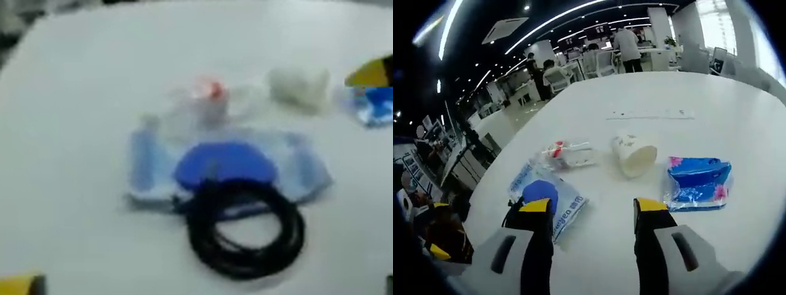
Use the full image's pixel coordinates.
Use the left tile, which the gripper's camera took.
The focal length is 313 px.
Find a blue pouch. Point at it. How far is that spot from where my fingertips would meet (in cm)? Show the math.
Where the fingertips would meet: at (206, 270), depth: about 12.4 cm
Blue pouch: at (230, 165), depth: about 34.3 cm
Forward = object depth - fingertip depth = 34.3 - 12.4 = 21.9 cm
Right of the fingertips: about 2.2 cm
Down from the fingertips: about -3.3 cm
Straight-line distance = sqrt(forward^2 + right^2 + down^2) = sqrt(21.9^2 + 2.2^2 + (-3.3)^2) = 22.3 cm
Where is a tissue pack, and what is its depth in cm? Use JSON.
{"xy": [380, 108], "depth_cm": 46.2}
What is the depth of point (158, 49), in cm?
64.2
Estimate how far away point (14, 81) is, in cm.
53.6
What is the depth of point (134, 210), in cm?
30.7
